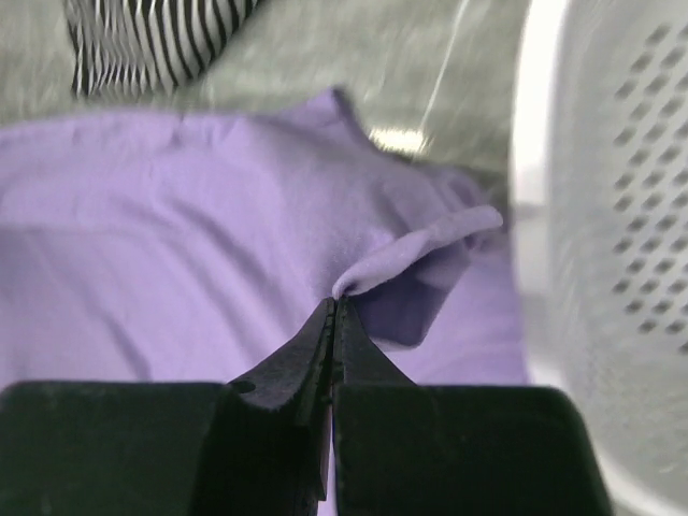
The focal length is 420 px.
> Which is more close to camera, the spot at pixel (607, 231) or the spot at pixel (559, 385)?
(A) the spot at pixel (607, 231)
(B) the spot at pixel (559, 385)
B
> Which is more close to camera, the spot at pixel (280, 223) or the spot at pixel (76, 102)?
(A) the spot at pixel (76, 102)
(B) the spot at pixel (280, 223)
B
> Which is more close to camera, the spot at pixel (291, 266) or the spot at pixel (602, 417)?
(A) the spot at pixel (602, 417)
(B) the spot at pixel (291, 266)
A
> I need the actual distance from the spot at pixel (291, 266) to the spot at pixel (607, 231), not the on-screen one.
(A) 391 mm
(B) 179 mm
B
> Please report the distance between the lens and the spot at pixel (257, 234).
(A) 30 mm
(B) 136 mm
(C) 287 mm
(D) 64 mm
C
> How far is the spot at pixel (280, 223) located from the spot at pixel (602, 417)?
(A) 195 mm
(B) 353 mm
A
